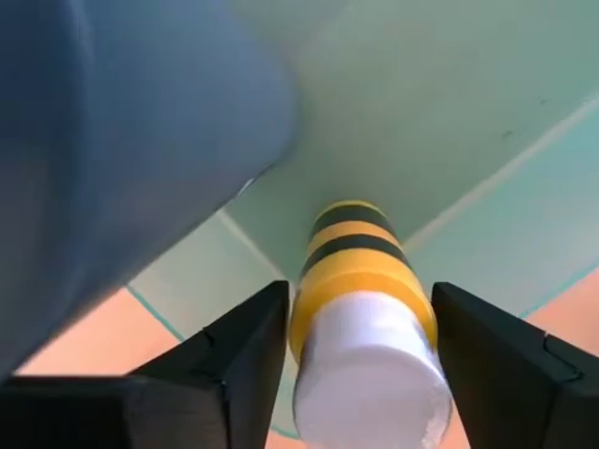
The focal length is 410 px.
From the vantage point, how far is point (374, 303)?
81 mm

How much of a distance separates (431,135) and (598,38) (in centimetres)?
6.6

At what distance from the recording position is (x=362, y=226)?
122 millimetres

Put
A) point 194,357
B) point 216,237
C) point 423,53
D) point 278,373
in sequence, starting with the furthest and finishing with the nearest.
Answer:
1. point 216,237
2. point 423,53
3. point 278,373
4. point 194,357

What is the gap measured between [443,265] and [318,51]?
0.316 ft

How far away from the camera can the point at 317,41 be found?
14.5cm

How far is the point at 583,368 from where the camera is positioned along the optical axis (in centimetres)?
5.9

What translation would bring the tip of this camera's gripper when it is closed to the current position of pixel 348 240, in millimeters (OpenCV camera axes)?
(-3, -16, 2)

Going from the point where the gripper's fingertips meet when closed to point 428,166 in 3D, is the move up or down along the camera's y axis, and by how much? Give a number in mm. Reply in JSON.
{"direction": "up", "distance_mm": 42}

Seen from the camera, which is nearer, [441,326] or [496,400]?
[496,400]

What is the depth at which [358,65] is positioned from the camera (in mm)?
146

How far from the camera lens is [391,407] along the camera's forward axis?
0.07 m

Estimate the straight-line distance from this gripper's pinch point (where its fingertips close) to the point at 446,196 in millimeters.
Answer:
70

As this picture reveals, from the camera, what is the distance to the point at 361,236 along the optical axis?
0.367 ft

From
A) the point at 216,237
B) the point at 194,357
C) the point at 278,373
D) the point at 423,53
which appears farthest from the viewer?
the point at 216,237

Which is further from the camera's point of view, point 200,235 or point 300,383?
point 200,235

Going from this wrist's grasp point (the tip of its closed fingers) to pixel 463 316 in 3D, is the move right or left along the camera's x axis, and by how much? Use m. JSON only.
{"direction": "right", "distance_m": 0.019}

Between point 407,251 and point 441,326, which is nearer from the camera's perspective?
point 441,326

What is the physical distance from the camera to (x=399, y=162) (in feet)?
0.50

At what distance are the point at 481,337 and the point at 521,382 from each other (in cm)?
1.3

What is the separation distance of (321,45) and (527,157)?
0.09 meters

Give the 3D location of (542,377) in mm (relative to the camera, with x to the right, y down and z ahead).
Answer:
(36, 23, 58)

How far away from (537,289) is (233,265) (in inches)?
5.00

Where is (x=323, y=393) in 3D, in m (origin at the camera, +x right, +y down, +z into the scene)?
(0.004, 0.029, 0.070)

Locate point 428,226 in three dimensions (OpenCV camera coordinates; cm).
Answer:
(5.2, 0.1, 15.9)

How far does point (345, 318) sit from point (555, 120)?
12.4cm

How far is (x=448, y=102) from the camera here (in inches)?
5.76
